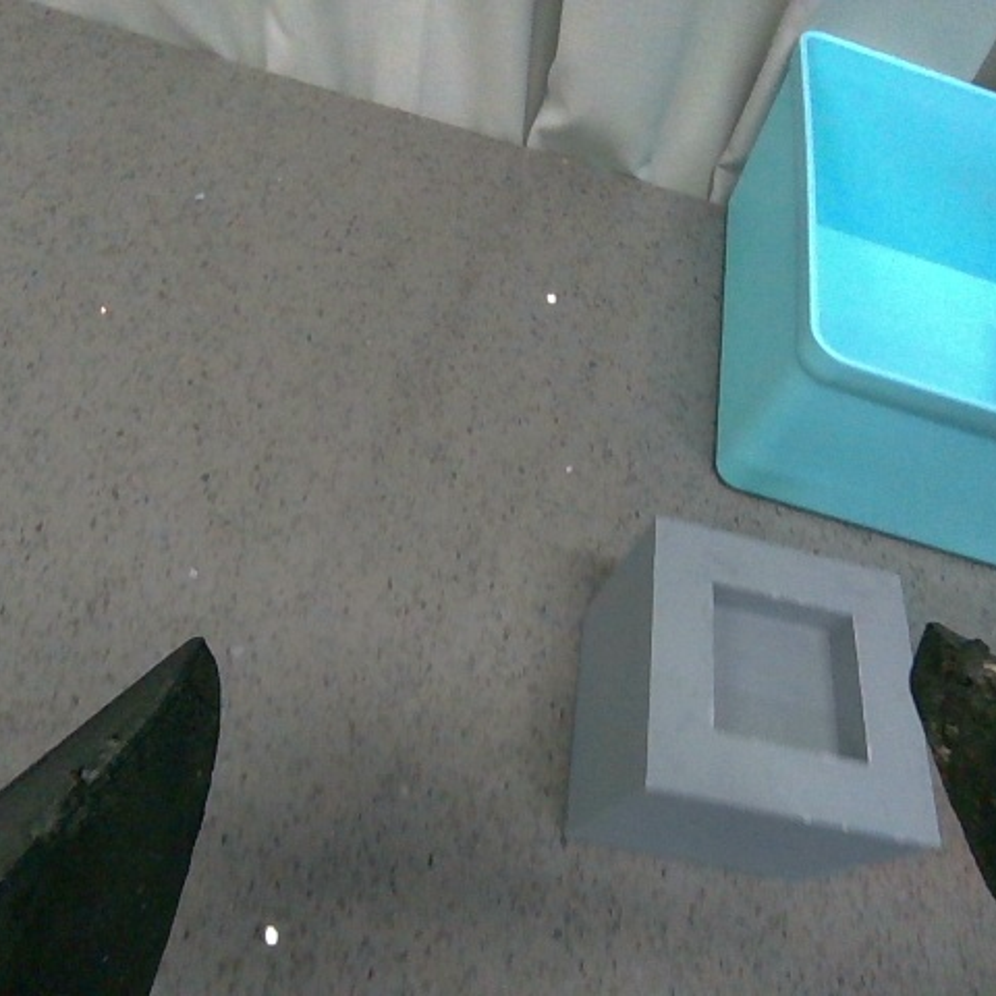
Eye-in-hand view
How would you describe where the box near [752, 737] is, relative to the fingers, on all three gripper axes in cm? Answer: Should be 7.5 cm right, 12.2 cm down and 10.7 cm forward.
